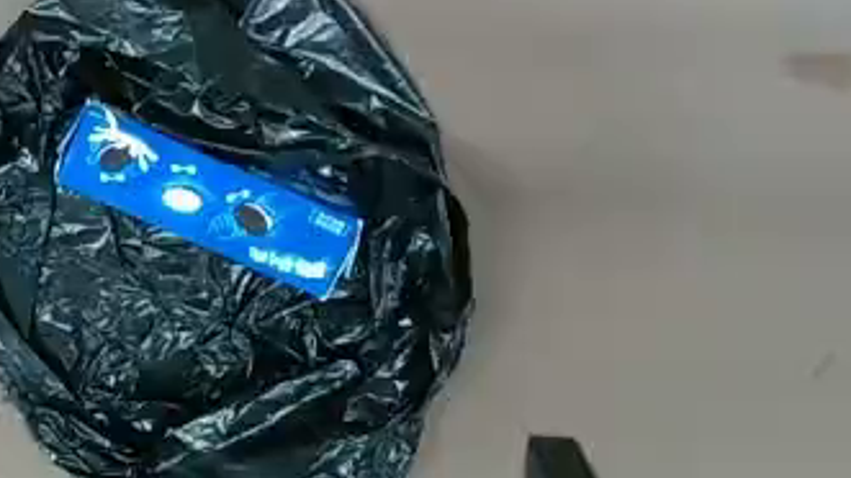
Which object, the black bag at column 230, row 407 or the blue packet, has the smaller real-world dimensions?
The blue packet.
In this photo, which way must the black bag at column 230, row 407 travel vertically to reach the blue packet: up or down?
Up.
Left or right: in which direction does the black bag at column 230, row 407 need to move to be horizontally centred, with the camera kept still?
Right.
